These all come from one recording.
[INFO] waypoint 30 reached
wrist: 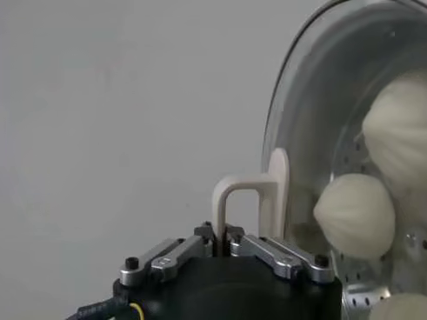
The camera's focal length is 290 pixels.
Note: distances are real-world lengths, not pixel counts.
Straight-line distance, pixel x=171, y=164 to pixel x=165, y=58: 182 millimeters.
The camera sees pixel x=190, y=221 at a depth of 527 millimeters.
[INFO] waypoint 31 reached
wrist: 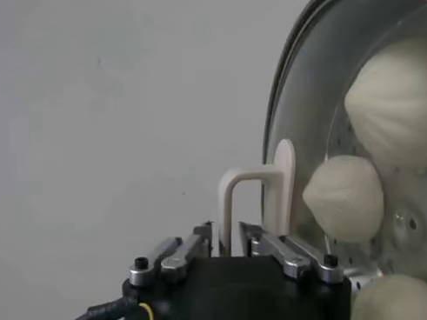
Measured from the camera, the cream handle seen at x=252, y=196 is 520 millimeters away.
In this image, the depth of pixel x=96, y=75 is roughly 485 millimeters.
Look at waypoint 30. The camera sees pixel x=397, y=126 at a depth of 196 millimeters.
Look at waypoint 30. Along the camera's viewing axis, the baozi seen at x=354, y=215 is 241 millimeters out.
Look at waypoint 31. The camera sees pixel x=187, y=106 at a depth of 491 millimeters.
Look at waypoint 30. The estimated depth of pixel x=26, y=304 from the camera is 544 millimeters.
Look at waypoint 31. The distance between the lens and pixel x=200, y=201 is 520 millimeters.
